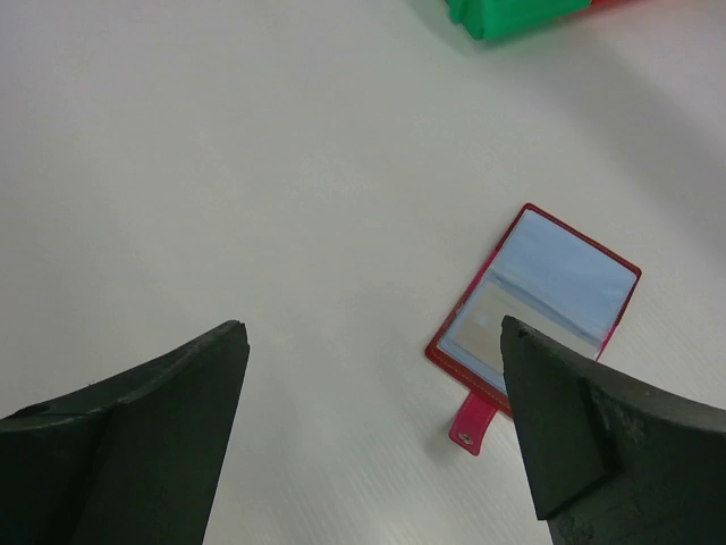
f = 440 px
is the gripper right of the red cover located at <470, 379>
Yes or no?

No

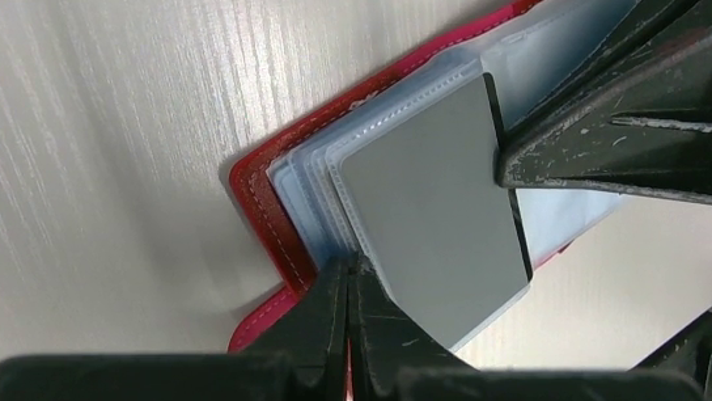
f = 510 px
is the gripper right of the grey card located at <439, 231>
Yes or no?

No

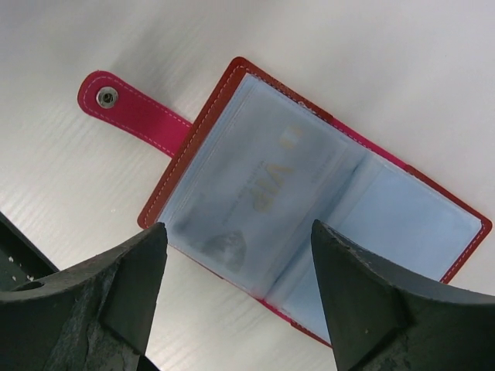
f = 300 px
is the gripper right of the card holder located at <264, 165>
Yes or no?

No

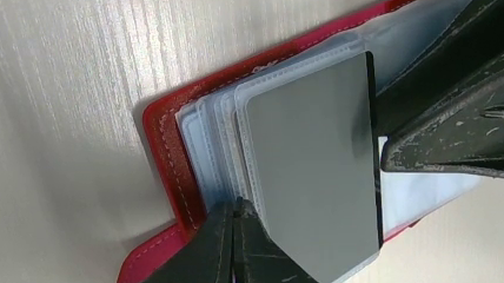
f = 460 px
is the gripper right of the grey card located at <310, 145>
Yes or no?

No

